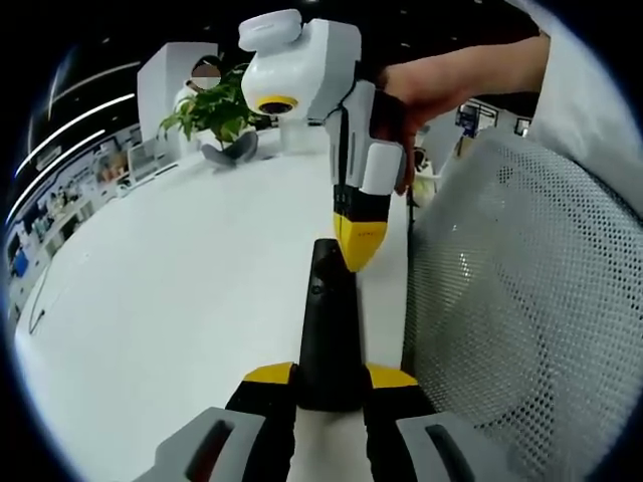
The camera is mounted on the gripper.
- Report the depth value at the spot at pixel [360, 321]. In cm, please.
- roughly 15.3 centimeters
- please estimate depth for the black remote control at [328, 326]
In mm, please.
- roughly 135 millimeters
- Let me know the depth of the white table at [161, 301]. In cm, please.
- roughly 15.9 centimeters
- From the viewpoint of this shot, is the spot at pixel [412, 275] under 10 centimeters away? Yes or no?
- no
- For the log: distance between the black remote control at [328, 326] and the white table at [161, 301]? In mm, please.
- roughly 171 millimeters
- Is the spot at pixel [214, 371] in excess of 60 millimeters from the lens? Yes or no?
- yes
